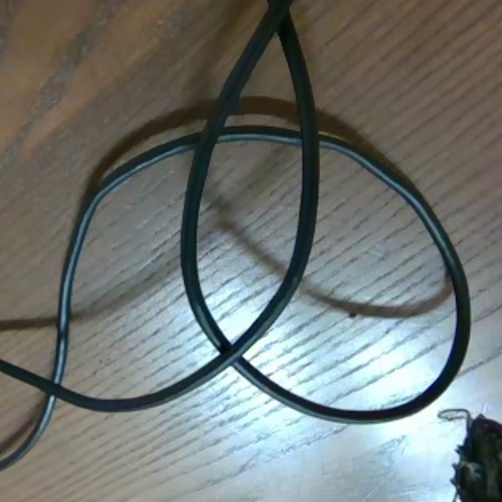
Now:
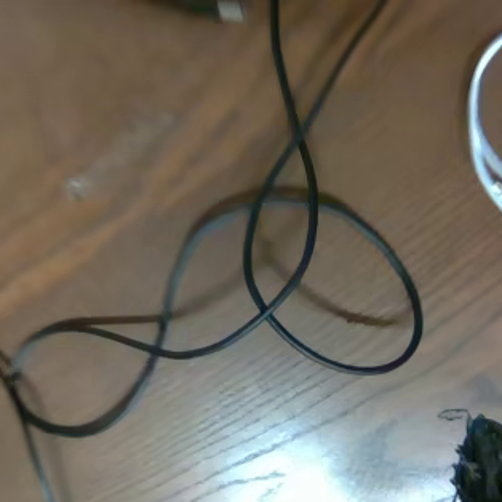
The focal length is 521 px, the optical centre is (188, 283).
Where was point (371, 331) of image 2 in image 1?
[385, 326]
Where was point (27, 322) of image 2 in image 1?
out of view
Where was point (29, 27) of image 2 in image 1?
out of view
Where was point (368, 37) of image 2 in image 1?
out of view
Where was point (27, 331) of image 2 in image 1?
out of view
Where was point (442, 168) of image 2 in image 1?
out of view
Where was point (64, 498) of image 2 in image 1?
out of view
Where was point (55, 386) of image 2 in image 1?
out of view
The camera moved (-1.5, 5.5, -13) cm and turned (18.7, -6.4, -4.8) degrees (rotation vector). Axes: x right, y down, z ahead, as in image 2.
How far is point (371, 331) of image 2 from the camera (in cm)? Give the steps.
Same point in image 1: (385, 326)
Lens distortion: small
Corrected for the turn = (385, 326) rotated by (-18.7, 6.4, 4.8) degrees = (465, 539)
Parallax in y = 539 - 331 = 208 px
Pixels from centre = 539 - 283 = 256 px
Depth = (focal length × move down - pixels from centre × move ahead) / parallax = (521 × 5.5 - 256 × (-13)) / 208 = (2865.5 - (-3328)) / 208 = 6193.5 / 208 = 29.8 cm
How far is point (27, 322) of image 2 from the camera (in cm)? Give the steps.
Same point in image 1: out of view, so can't triangulate
Depth ≈ 34.4 cm
